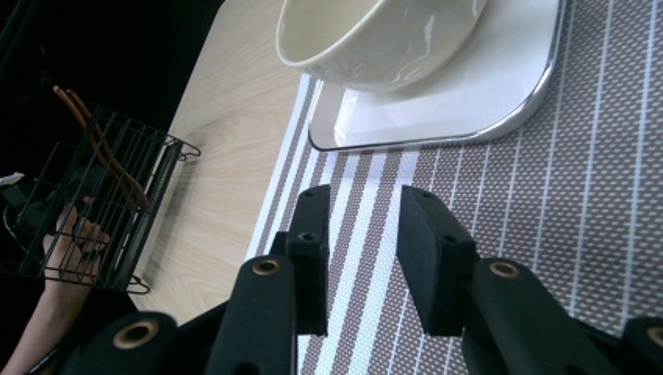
Operator: What's the depth to point column 168, row 66?
Robot: 118.3 cm
Operator: From the camera, how far is point column 454, row 357?
Robot: 13.1 cm
Operator: How far is point column 421, row 33 from point column 168, row 66?
Robot: 125.2 cm
Operator: closest to cam between point column 382, row 303 and point column 175, row 291?
Robot: Point column 382, row 303
Operator: Point column 637, row 224 is how far from the camera?
Robot: 10.5 cm
Operator: Say how far point column 435, row 42 is from point column 382, row 303.
Robot: 12.6 cm
